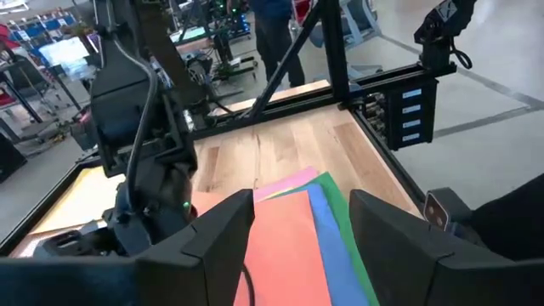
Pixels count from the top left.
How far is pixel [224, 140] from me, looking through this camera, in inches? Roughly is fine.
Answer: about 27 inches
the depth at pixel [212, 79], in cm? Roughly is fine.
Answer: about 345 centimetres
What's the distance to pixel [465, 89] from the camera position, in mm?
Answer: about 2096 millimetres
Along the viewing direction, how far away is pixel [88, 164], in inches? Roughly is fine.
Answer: about 30 inches
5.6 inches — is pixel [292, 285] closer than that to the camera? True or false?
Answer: false
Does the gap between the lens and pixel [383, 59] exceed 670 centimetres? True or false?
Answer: false
